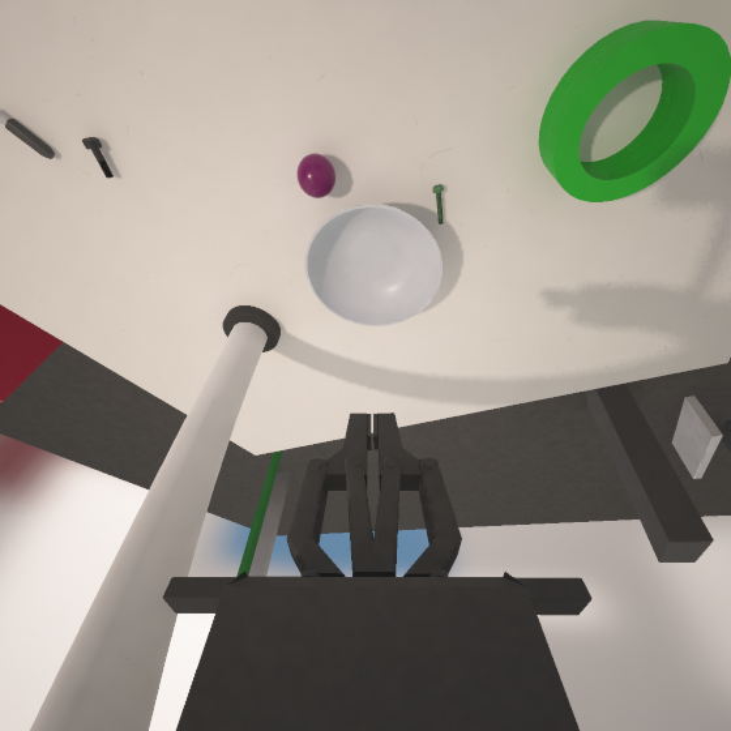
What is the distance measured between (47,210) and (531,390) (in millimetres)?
782

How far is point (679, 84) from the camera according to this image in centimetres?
24.7

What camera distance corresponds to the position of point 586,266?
15.61 inches

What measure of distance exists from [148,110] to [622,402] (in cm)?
190.1

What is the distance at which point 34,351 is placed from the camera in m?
1.296

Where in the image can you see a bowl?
[373, 265]

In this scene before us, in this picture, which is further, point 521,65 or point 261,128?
point 261,128

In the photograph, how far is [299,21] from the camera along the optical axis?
25.8cm

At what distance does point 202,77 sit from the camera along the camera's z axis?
29.0 centimetres

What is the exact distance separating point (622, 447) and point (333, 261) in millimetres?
1634

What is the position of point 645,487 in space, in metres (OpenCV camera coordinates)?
(1.122, 0.489, 1.264)

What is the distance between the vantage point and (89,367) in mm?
2113

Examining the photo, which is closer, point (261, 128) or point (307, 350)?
point (261, 128)

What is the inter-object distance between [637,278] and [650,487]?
4.288 feet

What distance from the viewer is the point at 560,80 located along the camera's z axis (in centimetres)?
27.0

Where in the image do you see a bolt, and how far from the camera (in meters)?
(439, 202), 0.346 meters

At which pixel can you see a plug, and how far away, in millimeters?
(26, 136), 330 millimeters

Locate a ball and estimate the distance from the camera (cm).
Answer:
(316, 175), 30.9 cm

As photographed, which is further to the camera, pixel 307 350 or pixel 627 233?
pixel 307 350

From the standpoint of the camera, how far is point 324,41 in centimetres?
26.5

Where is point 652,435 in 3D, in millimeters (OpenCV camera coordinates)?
(1233, 301, 1358)
